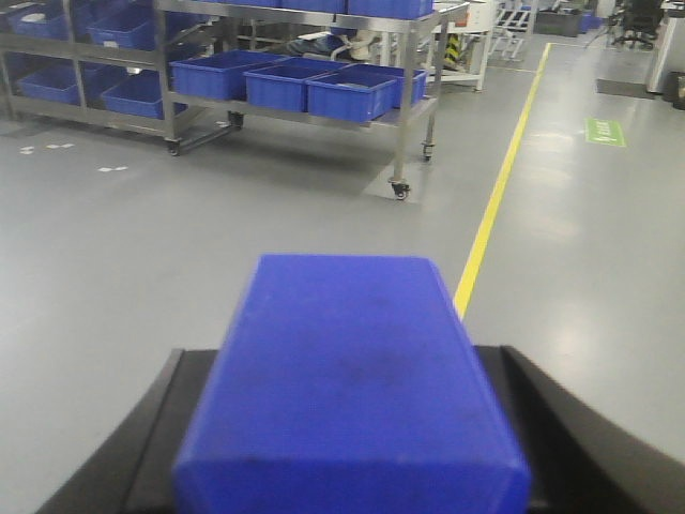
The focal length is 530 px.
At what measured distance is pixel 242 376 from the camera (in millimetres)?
82

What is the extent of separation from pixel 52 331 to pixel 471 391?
6.322 feet

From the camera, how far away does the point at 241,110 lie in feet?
9.276

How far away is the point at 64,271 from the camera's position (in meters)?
2.031

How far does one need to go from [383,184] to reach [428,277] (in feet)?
8.952

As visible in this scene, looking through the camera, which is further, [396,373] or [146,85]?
[146,85]

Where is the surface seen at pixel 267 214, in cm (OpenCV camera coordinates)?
(-35.2, -10.7, 248.1)

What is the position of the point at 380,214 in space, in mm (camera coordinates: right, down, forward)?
(187, -108, 2503)

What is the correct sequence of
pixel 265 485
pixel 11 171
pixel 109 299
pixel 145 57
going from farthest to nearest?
1. pixel 145 57
2. pixel 11 171
3. pixel 109 299
4. pixel 265 485

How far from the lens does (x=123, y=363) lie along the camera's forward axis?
159.4cm

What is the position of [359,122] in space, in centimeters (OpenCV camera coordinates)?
(8.7, -56.4, 258.1)

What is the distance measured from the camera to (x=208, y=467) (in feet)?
0.219

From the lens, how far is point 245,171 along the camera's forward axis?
2934mm

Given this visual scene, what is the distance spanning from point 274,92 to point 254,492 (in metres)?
2.728

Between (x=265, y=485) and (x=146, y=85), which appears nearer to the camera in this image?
(x=265, y=485)

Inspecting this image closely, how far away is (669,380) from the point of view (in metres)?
1.577

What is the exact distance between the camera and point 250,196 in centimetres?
266.3

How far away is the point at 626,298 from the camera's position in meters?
1.941

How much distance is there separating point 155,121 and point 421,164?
5.327ft

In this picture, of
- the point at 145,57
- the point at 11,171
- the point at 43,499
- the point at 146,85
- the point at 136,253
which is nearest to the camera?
the point at 43,499

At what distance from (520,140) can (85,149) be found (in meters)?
2.730

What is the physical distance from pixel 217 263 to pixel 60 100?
2219 mm

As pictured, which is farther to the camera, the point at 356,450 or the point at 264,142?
the point at 264,142
